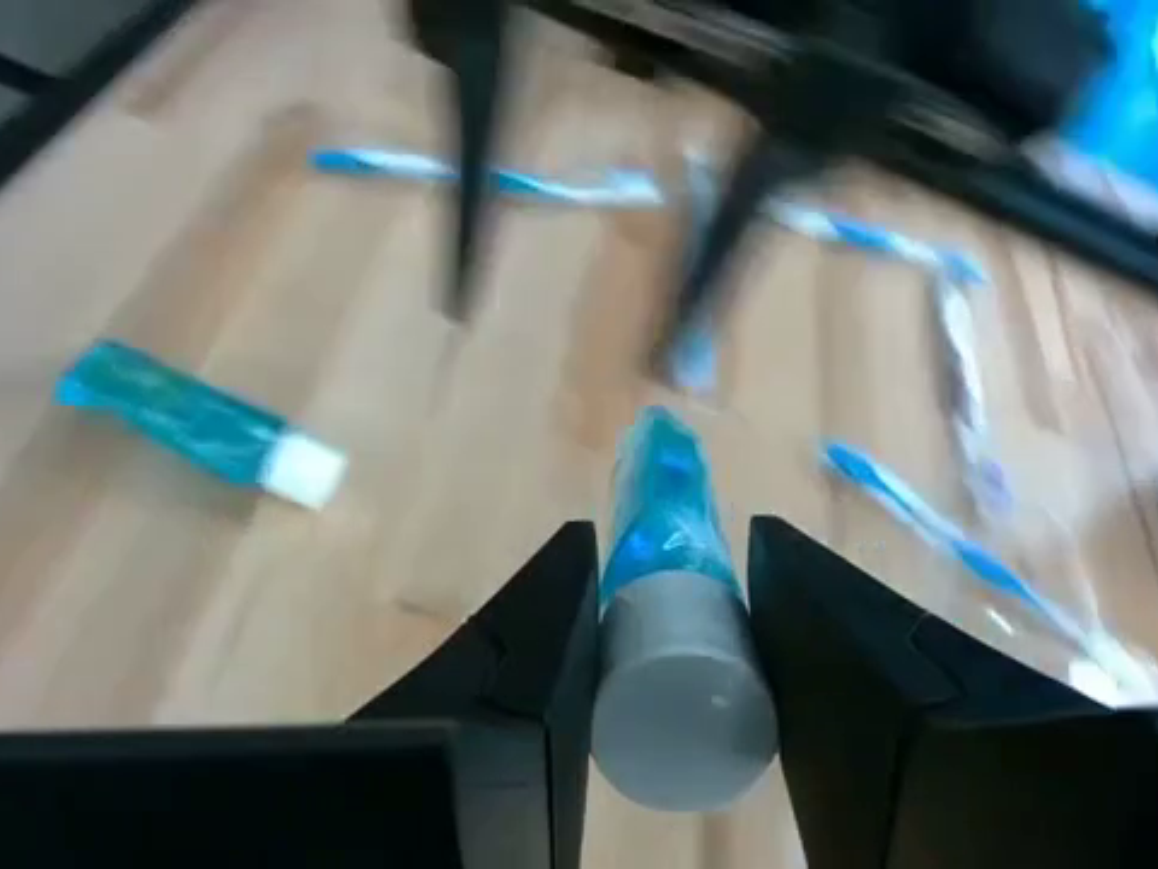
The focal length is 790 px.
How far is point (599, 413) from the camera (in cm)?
35.1
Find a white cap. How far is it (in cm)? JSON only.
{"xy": [302, 471], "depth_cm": 26.6}
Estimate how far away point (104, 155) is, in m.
0.33
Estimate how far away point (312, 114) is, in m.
0.39
